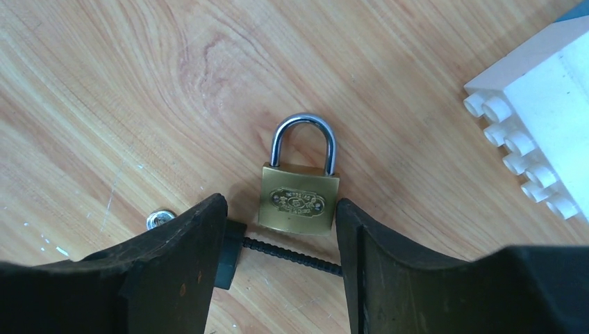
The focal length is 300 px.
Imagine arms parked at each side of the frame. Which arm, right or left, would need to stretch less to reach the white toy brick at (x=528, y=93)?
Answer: right
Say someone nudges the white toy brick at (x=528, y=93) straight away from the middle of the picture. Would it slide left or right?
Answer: right
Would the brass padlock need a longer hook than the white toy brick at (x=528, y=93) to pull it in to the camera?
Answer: yes
